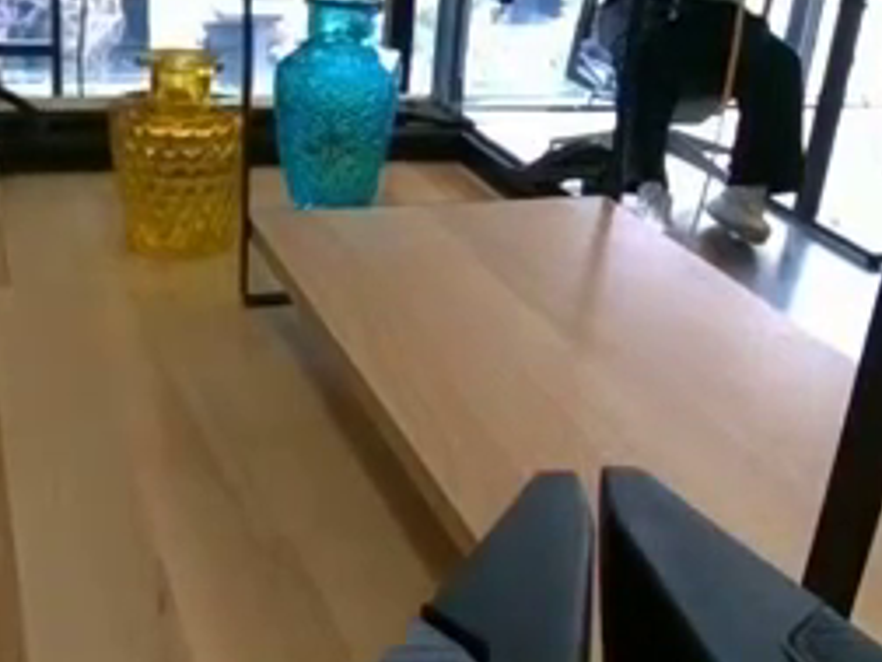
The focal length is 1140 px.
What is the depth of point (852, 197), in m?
3.760
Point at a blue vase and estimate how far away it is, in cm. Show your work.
Location: (334, 78)
Endpoints: (278, 99), (393, 99)
Apparent size = 393 - 278 = 115 px
Real size ≈ 6.6 cm
Depth = focal length * real size / apparent size = 1140 * 6.6 / 115 = 65.4 cm
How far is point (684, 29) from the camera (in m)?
2.975
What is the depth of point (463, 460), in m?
0.361
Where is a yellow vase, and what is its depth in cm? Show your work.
Location: (176, 134)
Endpoints: (175, 50), (175, 257)
Apparent size = 257 - 50 = 207 px
Real size ≈ 11.5 cm
Depth = focal length * real size / apparent size = 1140 * 11.5 / 207 = 63.3 cm
